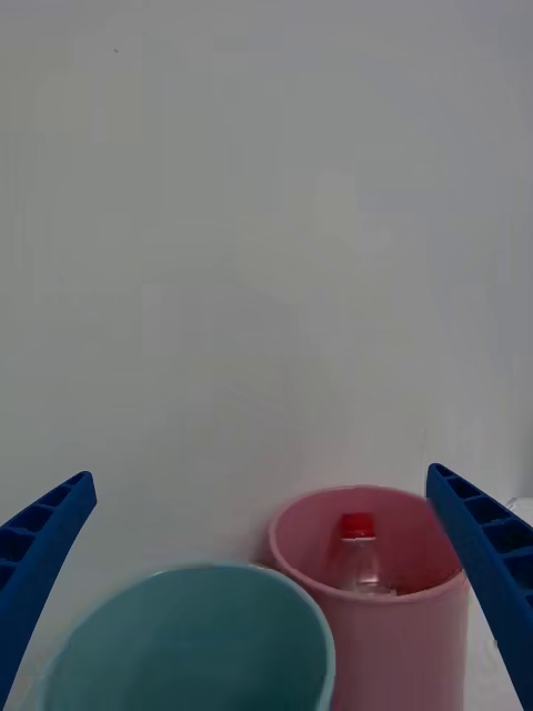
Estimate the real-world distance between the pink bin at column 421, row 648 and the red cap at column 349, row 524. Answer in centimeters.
13.0
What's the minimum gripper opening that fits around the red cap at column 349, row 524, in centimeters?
3.1
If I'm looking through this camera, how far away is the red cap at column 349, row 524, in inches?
16.7
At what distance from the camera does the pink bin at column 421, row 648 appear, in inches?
11.9
